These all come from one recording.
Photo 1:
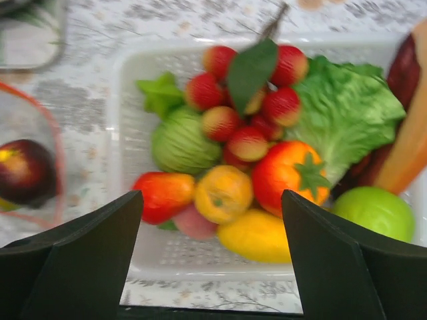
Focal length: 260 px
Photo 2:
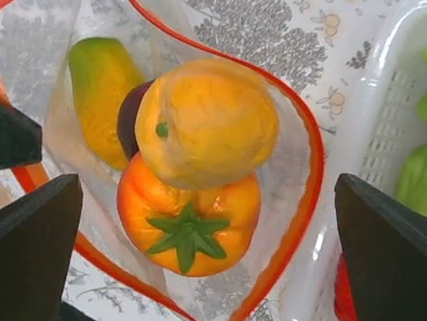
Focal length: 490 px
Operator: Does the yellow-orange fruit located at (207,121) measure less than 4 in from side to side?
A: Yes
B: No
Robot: A
